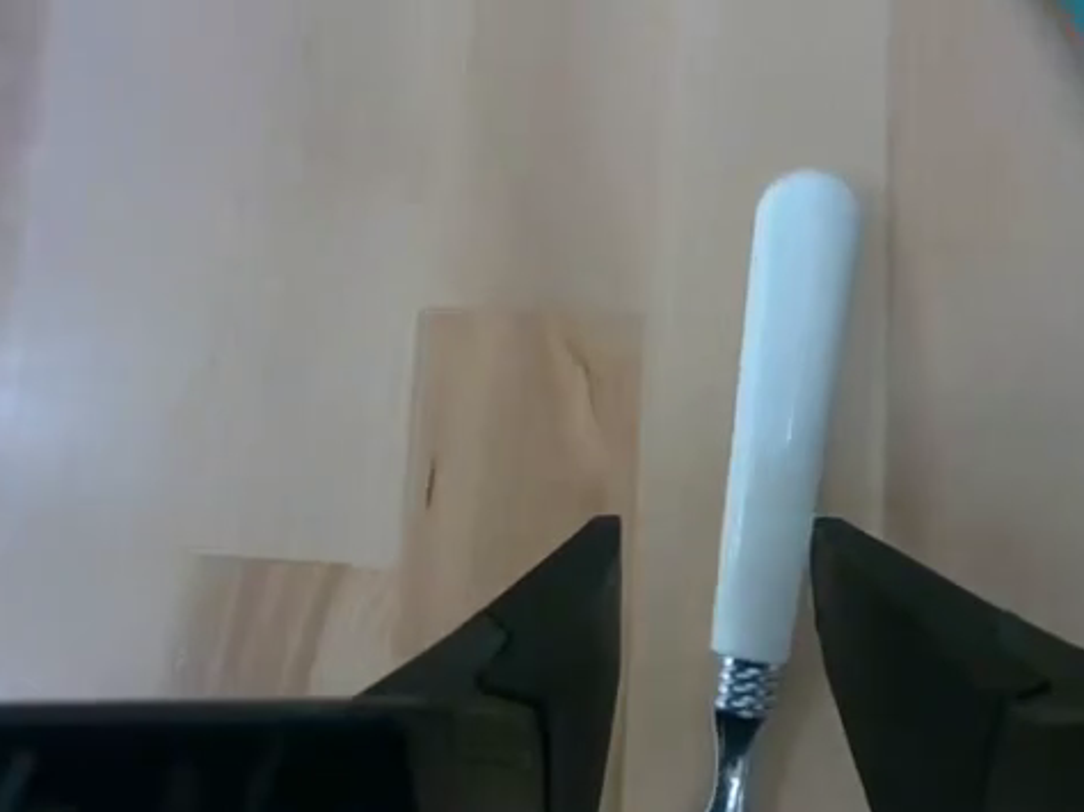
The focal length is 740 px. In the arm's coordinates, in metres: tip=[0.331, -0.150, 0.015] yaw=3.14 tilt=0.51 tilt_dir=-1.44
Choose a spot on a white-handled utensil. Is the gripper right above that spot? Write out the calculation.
White-handled utensil: pixel (783, 412)
Going straight down, the gripper lands at: (718, 545)
Offset right in the picture ≈ 0.011 m
Offset up in the picture ≈ 0.023 m
Picture right, in the arm's axes = (cos(yaw), sin(yaw)) = (cos(3.14), sin(3.14)) = (-1.000, 0.002)
Picture up, in the arm's axes = (-sin(yaw), cos(yaw)) = (-0.002, -1.000)
Move = offset right × picture right + offset up × picture up = 0.011 × (-1.000, 0.002) + 0.023 × (-0.002, -1.000) = (-0.011, -0.023) m
Target = tip + move = (0.331, -0.150) + (-0.011, -0.023) = (0.320, -0.173) m
Distance to move = √((-0.011)² + (-0.023)²) = 0.025 m
Lined up (within 0.02 m)? 0.025 ≥ 0.02, so no
